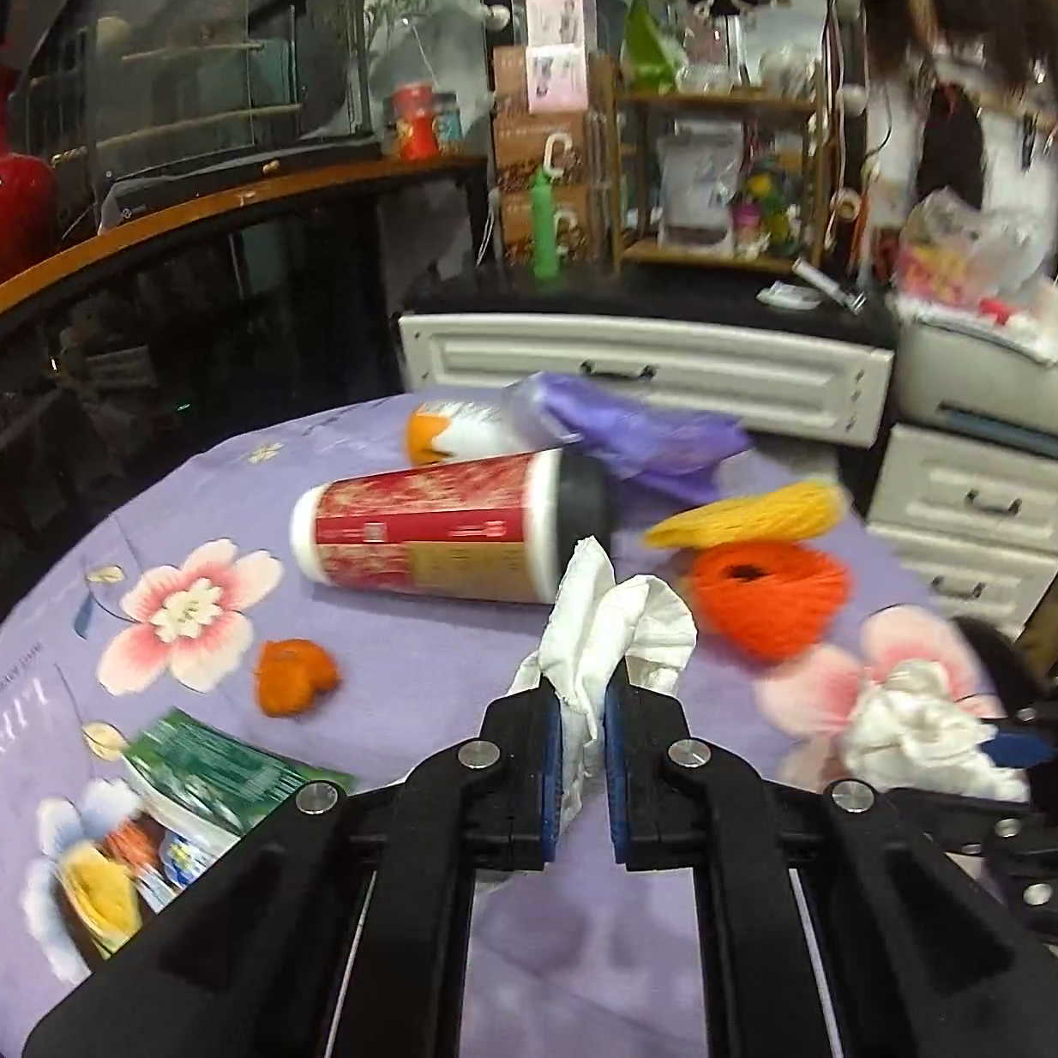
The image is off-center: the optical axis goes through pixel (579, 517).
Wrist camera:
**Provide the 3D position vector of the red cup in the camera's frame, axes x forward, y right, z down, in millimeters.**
250, -66, 7

